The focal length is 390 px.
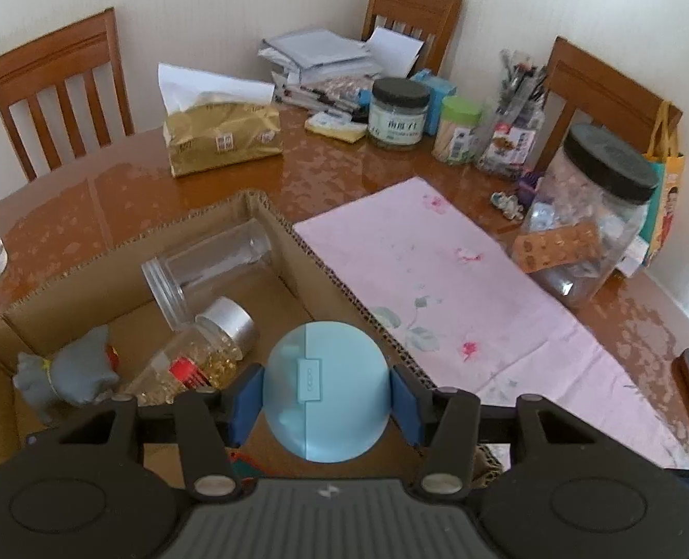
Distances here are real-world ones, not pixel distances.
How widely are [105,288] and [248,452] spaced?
0.498 ft

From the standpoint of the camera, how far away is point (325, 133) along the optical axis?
472 millimetres

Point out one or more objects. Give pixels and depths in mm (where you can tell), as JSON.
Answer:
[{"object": "cardboard box", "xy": [135, 244], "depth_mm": 235}, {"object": "grey figurine", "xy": [68, 378], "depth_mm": 183}, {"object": "pale blue round case", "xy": [327, 388], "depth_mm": 135}, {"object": "clear jar", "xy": [209, 270]}]

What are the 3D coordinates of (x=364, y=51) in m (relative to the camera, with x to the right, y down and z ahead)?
(0.068, -0.691, 1.024)

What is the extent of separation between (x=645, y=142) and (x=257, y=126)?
887 mm

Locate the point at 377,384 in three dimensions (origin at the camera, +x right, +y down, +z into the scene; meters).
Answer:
(0.013, 0.039, 0.141)

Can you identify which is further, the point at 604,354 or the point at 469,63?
the point at 469,63

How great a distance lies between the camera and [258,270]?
300 millimetres

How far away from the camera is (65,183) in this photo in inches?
15.39

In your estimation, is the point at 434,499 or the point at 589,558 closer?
the point at 589,558

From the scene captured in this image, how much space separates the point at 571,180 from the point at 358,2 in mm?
1357

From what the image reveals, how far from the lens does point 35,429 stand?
19.2 cm

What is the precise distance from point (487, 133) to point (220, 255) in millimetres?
342

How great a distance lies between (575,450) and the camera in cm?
6.3

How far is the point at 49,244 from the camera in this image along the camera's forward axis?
32.2 cm

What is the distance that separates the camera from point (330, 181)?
41.1 centimetres

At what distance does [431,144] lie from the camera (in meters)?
0.481

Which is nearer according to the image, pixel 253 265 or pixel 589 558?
pixel 589 558
